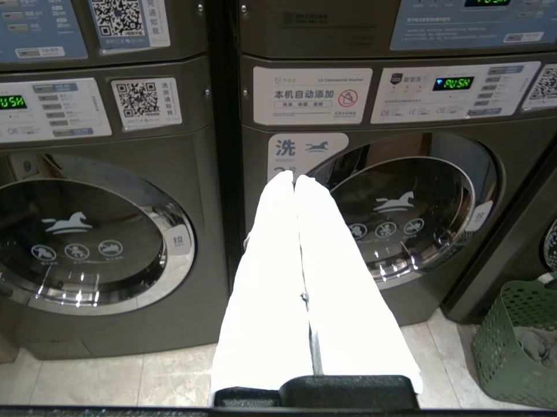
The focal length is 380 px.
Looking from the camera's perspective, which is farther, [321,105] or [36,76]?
[321,105]

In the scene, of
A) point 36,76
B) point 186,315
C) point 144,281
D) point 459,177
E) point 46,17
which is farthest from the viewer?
point 186,315

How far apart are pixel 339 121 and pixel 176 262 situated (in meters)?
0.523

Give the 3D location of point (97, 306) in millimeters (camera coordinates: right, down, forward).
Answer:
(-484, 261, 988)

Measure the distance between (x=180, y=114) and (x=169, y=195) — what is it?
0.645ft

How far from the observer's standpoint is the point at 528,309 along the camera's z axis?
4.076 ft

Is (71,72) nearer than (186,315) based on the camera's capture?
Yes

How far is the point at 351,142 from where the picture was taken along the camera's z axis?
73.4 centimetres

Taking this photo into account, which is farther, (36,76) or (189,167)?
(189,167)

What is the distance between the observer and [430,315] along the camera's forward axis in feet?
4.475

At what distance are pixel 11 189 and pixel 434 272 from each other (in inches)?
42.82

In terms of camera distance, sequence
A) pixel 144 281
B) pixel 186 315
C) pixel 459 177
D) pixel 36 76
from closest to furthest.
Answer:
1. pixel 36 76
2. pixel 459 177
3. pixel 144 281
4. pixel 186 315

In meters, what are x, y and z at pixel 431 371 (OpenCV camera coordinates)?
(0.502, 0.539, 1.272)

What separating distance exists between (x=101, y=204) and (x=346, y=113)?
1.729 ft

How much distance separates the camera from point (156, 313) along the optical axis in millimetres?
1082

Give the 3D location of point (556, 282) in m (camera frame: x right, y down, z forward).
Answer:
(0.823, 0.220, 1.163)

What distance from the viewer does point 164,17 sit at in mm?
538

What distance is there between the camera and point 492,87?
2.267ft

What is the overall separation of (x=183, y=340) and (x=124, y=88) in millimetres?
889

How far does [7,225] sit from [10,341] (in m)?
0.645

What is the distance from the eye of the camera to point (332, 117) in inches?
27.14

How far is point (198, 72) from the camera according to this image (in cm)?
62.0

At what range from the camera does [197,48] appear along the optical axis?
593 mm
